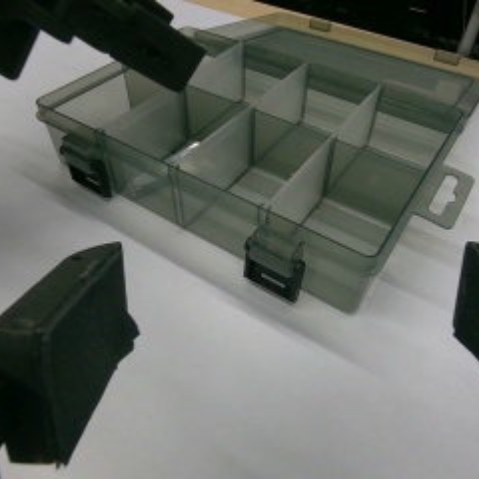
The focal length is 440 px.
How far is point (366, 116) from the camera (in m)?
0.249
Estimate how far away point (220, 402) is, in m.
0.165
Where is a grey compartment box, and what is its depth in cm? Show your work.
Location: (282, 158)
Opposite edges: (50, 94), (464, 202)
Size in pixels = sqrt((464 - 50)^2 + (202 - 94)^2) = 428 px
Physical size: about 22.1 cm
Depth = focal length * physical size / size in pixels = 440 * 22.1 / 428 = 22.7 cm
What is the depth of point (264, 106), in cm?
24.4
